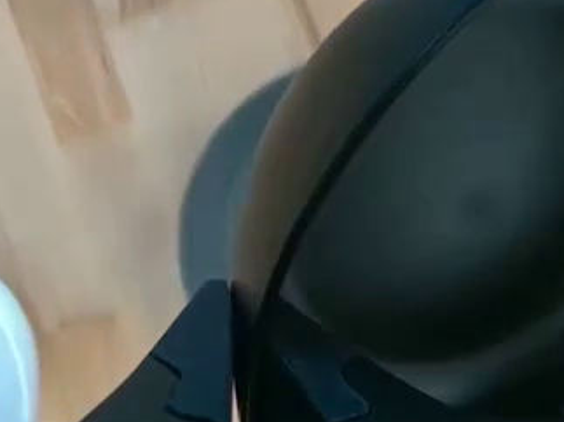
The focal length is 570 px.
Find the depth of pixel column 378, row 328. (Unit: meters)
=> Maybe 0.15m.
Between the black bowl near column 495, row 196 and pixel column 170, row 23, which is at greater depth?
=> The farther one is pixel column 170, row 23.
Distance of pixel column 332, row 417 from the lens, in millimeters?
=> Roughly 63mm from the viewpoint.
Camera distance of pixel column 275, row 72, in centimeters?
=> Looks like 30cm.
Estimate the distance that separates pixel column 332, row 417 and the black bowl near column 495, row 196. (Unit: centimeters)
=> 10cm
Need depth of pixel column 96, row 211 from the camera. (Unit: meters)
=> Approximately 0.30m.
